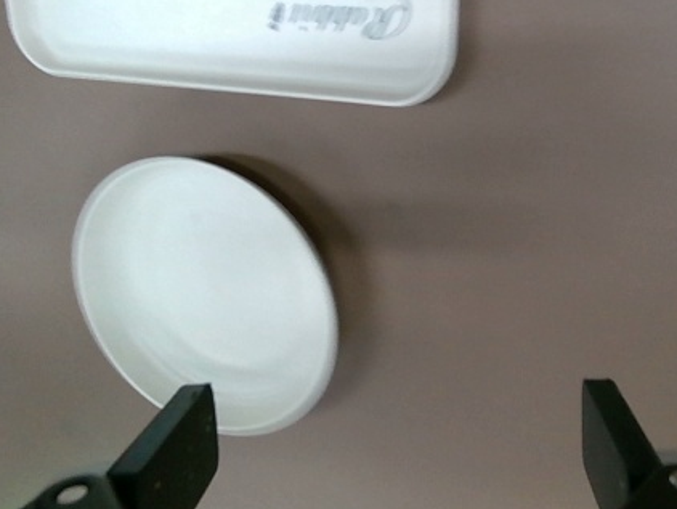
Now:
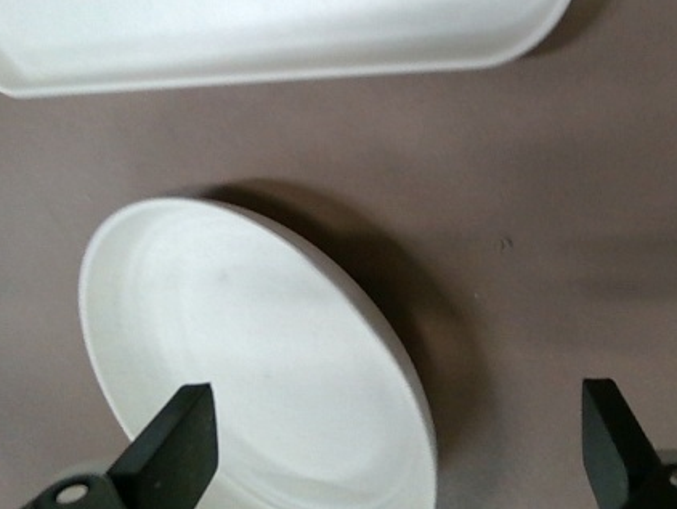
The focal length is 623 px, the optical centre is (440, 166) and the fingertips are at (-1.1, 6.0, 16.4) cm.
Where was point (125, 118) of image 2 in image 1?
[141, 100]
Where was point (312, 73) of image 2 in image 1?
[288, 93]
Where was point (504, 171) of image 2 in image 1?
[401, 166]
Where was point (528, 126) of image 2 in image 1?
[418, 141]
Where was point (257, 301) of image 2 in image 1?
[218, 237]
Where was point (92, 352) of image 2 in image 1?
[80, 276]
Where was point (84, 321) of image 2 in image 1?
[78, 250]
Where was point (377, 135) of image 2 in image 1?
[324, 135]
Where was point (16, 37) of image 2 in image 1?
[62, 33]
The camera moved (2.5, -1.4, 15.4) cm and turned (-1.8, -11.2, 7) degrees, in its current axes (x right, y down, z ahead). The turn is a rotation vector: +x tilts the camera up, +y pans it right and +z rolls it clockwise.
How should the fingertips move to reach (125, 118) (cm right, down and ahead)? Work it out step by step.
Same point in image 1: (141, 100)
Lens distortion: small
Without the rotation = (141, 100) rotated by (1.8, 11.2, -7) degrees = (272, 113)
Parallax in x = 272 - 125 = 147 px
Pixels from centre = 272 - 440 = -168 px
Depth = (focal length × move right - pixels from centre × move ahead) / parallax = (623 × 2.5 - (-168) × 15.4) / 147 = (1557.5 - (-2587.2)) / 147 = 4144.7 / 147 = 28.2 cm
Right of the camera = (x - centre x) × depth / focal length = (125 - 440) × 28.2 / 623 = -14.3 cm
Down from the camera = (y - centre y) × depth / focal length = (118 - 166) × 28.2 / 623 = -2.2 cm
Offset = (right, down, depth) - fingertips = (-14.3, -2.2, 28.2) - (-1.1, 6.0, 16.4) = (-13.2, -8.2, 11.8) cm
Between the fingers? no
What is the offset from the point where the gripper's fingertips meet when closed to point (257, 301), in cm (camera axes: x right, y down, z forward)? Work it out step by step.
Same point in image 1: (218, 237)
Lens distortion: small
Without the rotation = (218, 237) rotated by (1.8, 11.2, -7) degrees = (357, 232)
Parallax in x = 357 - 257 = 100 px
Pixels from centre = 357 - 440 = -83 px
Depth = (focal length × move right - pixels from centre × move ahead) / parallax = (623 × 2.5 - (-83) × 15.4) / 100 = (1557.5 - (-1278.2)) / 100 = 2835.7 / 100 = 28.4 cm
Right of the camera = (x - centre x) × depth / focal length = (257 - 440) × 28.4 / 623 = -8.3 cm
Down from the camera = (y - centre y) × depth / focal length = (301 - 166) × 28.4 / 623 = 6.2 cm
Offset = (right, down, depth) - fingertips = (-8.3, 6.2, 28.4) - (-1.1, 6.0, 16.4) = (-7.2, 0.2, 12.0) cm
Between the fingers? no
